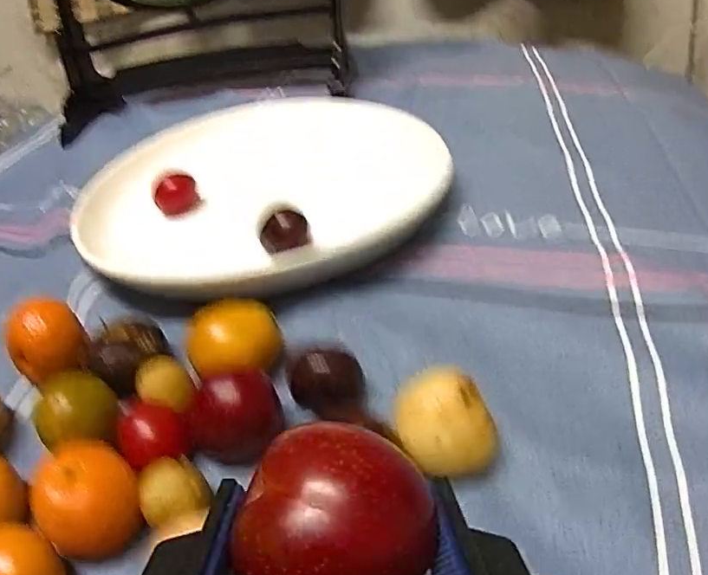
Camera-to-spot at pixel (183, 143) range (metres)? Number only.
0.424
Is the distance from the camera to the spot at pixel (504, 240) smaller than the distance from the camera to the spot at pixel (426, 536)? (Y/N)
N
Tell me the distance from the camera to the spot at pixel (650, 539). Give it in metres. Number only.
0.155
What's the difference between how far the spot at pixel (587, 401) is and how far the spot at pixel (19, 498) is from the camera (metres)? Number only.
0.035
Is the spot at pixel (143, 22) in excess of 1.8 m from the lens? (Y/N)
N
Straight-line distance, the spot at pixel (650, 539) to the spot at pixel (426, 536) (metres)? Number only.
0.122
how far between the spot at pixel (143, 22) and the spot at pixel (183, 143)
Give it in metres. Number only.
1.047
